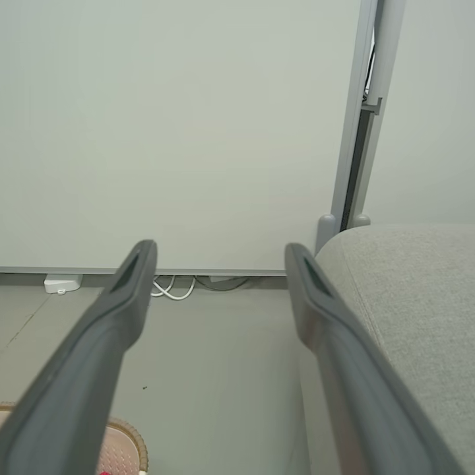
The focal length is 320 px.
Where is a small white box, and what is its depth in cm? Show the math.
Pixel: (60, 282)
Edges: (44, 283), (80, 284)
Size in pixels = sqrt((80 - 44)^2 + (284 - 283)^2) = 36 px
True size: about 9.5 cm
Depth = focal length * true size / size in pixels = 320 * 9.5 / 36 = 84.4 cm
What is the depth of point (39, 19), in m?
0.59
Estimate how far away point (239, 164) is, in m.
0.71
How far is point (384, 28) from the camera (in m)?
0.57
